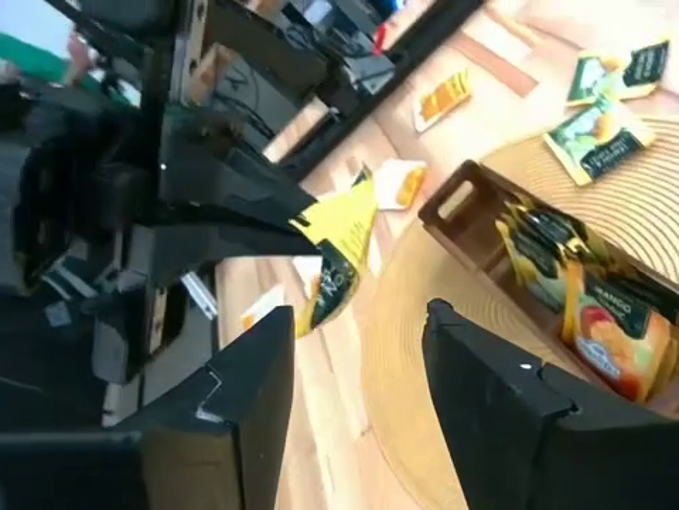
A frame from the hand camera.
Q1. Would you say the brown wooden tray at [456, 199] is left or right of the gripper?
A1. Right

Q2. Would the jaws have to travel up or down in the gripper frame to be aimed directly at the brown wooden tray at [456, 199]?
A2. Down

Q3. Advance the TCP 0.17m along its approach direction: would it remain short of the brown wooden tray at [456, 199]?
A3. Yes

